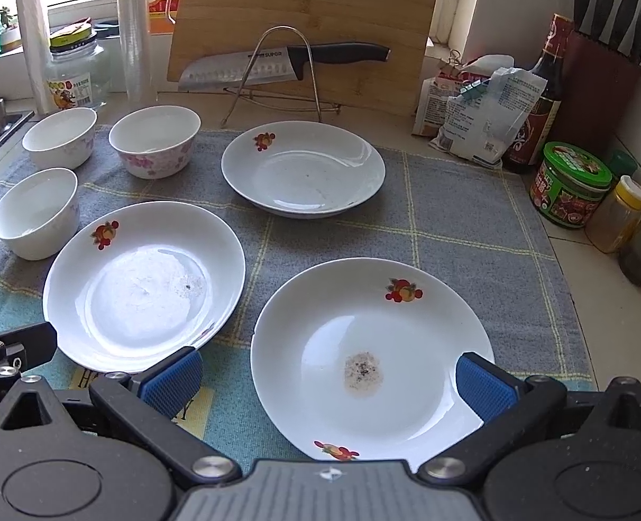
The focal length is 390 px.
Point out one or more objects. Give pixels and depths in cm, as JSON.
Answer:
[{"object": "knife block", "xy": [603, 78], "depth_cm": 39.4}]

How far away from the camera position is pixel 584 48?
1.263 feet

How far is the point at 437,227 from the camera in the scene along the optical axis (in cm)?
42.0

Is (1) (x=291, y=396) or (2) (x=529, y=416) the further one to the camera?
(1) (x=291, y=396)

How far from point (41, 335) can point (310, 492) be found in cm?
15.1

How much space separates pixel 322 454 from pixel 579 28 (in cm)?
63.3

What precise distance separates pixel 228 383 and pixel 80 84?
0.521 metres

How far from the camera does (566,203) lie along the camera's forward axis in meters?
0.427

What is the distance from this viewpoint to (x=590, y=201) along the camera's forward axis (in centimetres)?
41.1

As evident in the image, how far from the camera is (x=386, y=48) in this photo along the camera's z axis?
43.4 cm

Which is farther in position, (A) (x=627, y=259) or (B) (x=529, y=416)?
(A) (x=627, y=259)

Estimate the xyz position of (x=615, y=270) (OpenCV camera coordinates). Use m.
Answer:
(0.384, 0.012, 0.408)

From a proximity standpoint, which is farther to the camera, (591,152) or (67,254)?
(591,152)

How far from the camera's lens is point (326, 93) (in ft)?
1.608

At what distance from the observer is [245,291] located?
34.0 centimetres

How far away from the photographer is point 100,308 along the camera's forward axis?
303 millimetres

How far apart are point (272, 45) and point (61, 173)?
1.017 ft

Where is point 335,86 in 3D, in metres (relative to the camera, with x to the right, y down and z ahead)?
(0.019, -0.229, 0.484)
